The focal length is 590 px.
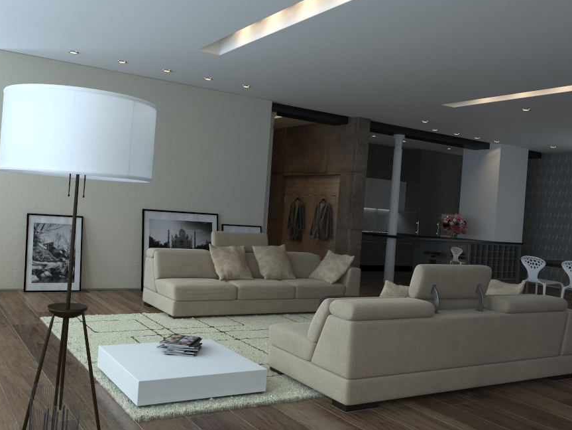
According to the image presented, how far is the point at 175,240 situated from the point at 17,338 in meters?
3.61

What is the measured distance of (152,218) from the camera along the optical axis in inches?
328

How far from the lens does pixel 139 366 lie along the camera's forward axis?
3821 millimetres

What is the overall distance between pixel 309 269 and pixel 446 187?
26.4 ft

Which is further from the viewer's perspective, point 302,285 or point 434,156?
point 434,156

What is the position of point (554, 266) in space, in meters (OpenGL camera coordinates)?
(4.34, -0.83, -9.59)

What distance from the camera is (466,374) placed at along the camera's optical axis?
4383 millimetres

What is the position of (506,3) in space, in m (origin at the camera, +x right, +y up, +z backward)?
(1.71, 1.64, -4.58)

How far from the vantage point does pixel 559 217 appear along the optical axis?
1320cm

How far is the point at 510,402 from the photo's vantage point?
431cm

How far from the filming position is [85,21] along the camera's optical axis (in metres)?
5.81

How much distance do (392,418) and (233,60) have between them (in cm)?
464

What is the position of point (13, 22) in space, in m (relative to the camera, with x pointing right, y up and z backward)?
(-2.82, 1.99, -6.01)

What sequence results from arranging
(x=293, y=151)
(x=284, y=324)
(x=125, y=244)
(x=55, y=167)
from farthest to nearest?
1. (x=293, y=151)
2. (x=125, y=244)
3. (x=284, y=324)
4. (x=55, y=167)

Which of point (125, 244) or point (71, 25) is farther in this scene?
point (125, 244)

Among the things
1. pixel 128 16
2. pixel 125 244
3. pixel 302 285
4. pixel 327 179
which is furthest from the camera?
pixel 327 179

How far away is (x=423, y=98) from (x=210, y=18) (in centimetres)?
397

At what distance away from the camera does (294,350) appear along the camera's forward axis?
4.31 metres

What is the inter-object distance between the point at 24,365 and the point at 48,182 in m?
3.84

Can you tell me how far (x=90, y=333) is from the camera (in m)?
5.34

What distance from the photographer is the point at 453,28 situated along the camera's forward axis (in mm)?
5242

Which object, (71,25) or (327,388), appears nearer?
(327,388)

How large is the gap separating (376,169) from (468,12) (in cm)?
933
